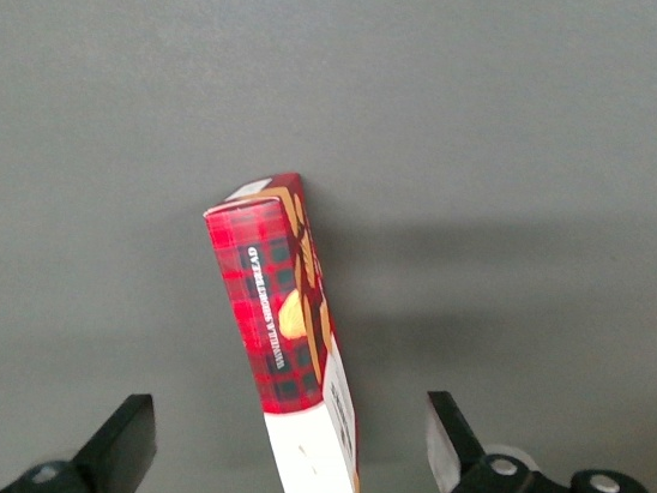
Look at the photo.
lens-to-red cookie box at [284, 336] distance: 0.253 metres
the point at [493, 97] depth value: 0.316 metres
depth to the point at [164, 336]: 0.365 metres
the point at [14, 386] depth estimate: 0.379 metres
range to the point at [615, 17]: 0.303 metres
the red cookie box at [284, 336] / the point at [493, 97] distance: 0.212 metres
